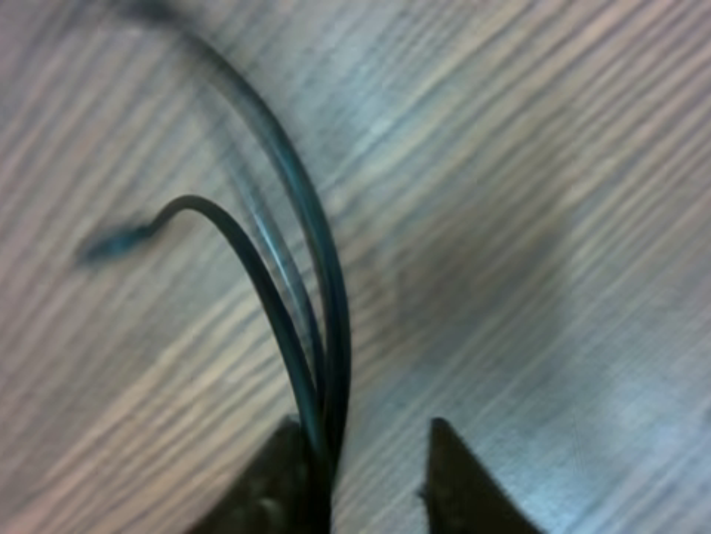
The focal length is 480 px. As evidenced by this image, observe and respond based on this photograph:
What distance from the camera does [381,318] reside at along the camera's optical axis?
187mm

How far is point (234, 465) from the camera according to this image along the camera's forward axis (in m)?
0.201

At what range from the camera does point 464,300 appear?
0.599ft

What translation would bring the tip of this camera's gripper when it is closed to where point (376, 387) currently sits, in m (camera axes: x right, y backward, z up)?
(0.004, -0.096, -0.013)

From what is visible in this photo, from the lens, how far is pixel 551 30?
167mm

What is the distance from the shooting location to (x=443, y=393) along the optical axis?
188mm

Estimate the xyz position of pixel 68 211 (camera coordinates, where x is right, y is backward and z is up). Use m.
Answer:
(-0.113, -0.195, 0.022)

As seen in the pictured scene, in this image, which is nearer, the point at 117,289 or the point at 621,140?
the point at 621,140

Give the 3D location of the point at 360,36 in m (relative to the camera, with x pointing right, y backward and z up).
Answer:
(0.002, -0.175, 0.084)

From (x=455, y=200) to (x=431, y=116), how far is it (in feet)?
0.106

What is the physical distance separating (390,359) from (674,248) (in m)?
0.114

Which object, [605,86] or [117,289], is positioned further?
[117,289]

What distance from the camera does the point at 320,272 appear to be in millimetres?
187

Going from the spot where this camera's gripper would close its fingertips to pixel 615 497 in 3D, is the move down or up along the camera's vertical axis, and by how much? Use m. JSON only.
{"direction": "down", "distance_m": 0.058}

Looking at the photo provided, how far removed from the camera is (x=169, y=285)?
0.194 m

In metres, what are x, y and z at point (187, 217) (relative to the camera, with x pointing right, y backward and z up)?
(-0.065, -0.190, 0.019)

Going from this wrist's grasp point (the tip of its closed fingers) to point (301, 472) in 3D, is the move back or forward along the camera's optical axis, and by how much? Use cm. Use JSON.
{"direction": "back", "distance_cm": 2.3}

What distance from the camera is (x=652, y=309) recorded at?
0.175 metres

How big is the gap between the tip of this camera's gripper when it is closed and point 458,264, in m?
0.100

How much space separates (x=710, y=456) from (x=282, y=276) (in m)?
0.181

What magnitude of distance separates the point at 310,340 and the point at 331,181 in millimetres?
62

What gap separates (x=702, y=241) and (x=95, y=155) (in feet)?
0.764

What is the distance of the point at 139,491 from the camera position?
8.17 inches

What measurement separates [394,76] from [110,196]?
4.71 inches
